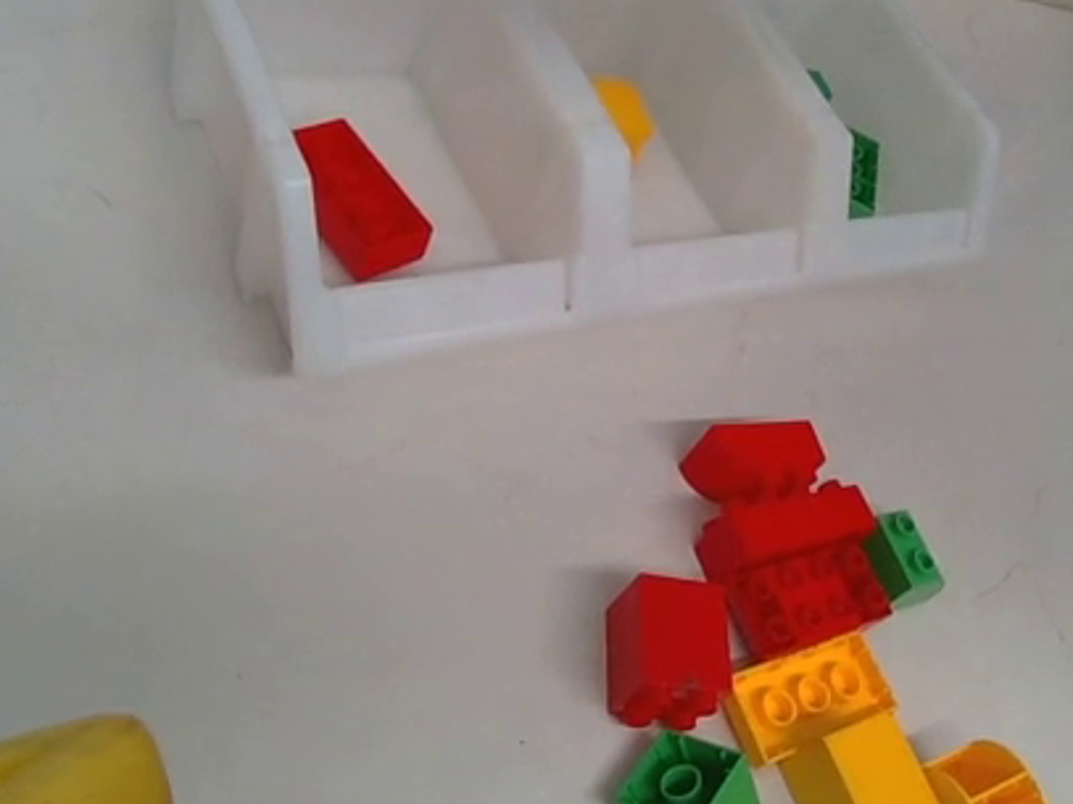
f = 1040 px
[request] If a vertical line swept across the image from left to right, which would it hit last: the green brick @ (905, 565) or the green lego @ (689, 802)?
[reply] the green brick
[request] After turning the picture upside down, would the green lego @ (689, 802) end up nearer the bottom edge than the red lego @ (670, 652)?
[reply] no
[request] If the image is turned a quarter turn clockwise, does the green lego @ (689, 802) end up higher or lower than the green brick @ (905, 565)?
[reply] higher
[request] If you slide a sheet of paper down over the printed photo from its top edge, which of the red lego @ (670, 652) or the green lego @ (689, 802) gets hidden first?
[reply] the red lego
